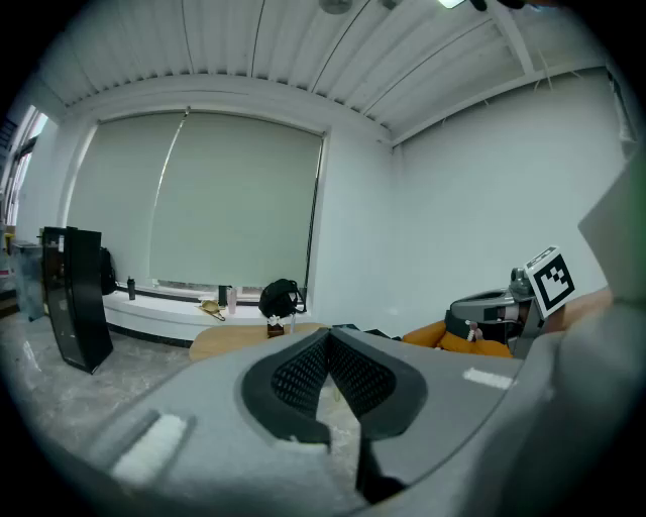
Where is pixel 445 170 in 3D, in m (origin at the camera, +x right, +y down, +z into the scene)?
(1.315, -0.927, 1.266)

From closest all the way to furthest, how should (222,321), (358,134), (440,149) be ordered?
(222,321) < (440,149) < (358,134)

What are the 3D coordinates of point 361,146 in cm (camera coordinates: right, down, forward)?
(47.4, -137.1, 165.9)

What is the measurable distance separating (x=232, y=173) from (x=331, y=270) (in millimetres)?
1437

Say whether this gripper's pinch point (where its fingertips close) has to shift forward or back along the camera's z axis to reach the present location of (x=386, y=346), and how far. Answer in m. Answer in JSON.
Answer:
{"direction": "back", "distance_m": 0.032}

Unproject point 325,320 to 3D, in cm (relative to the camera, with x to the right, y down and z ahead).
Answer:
(1.5, 70.4, 157.2)

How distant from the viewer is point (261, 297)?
4.472 ft

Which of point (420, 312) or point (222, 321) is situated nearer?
point (222, 321)

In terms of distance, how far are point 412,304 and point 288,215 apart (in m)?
1.70

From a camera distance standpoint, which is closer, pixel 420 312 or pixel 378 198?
pixel 420 312

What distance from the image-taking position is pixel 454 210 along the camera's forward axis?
47.52 inches

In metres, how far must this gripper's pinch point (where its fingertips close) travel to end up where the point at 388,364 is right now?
0.05

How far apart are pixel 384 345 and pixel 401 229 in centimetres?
196.9

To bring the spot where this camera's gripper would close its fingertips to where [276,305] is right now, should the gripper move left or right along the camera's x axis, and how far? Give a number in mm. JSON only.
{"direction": "left", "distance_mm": 446}

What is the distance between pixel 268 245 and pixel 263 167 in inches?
33.37

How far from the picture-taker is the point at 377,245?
1.79 m

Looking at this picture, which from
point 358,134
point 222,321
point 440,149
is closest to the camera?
point 222,321

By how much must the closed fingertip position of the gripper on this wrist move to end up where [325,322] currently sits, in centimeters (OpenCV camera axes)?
(0.7, 67.4, 146.3)

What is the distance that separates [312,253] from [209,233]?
1072 millimetres

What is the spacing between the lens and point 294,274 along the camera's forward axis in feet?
5.41

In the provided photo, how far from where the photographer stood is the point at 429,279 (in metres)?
1.41

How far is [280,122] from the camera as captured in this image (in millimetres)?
1416

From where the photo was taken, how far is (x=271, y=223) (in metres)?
1.51

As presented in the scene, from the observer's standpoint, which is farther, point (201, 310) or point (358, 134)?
point (358, 134)

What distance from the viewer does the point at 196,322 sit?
1075 millimetres

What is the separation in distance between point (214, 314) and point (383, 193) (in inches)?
89.78

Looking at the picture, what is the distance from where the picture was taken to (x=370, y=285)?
1782 mm
